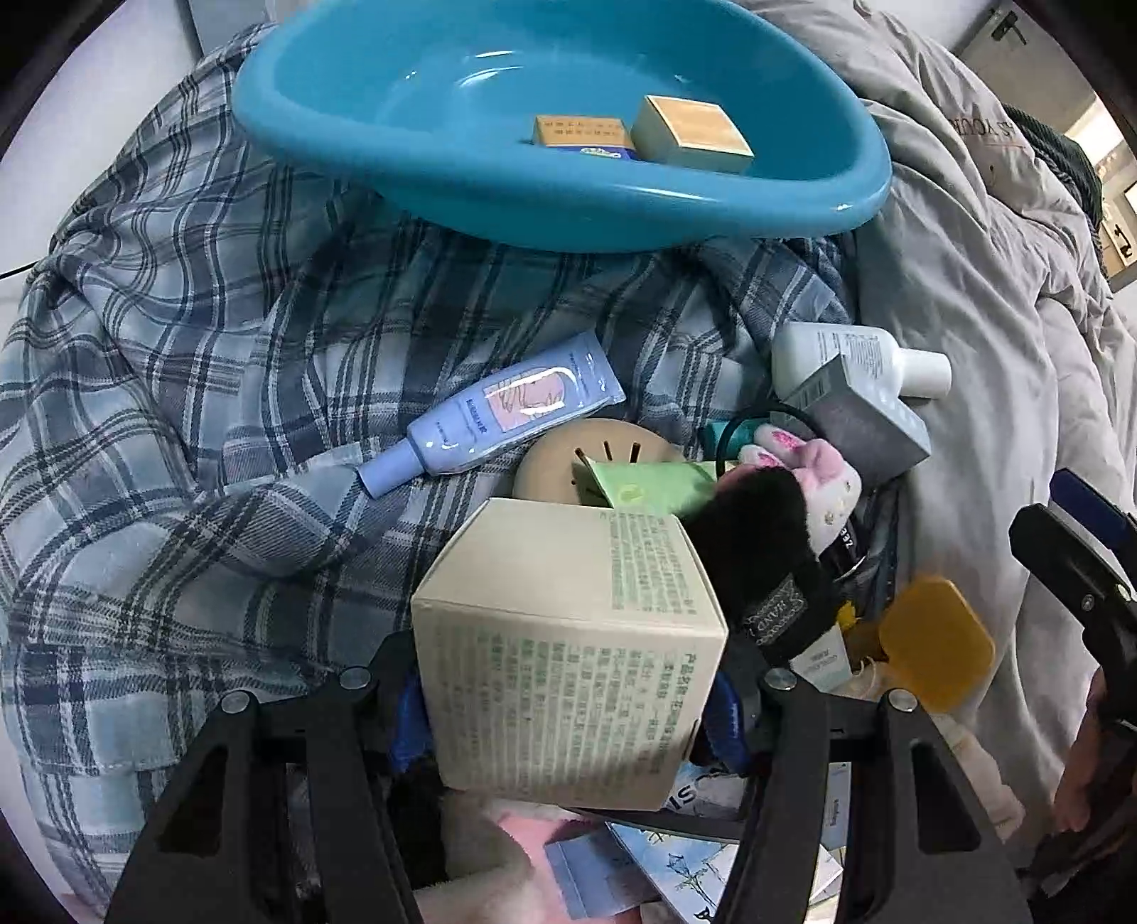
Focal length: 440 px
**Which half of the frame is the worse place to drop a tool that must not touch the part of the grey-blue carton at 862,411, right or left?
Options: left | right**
right

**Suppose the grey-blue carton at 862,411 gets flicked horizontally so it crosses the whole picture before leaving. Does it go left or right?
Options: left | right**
left

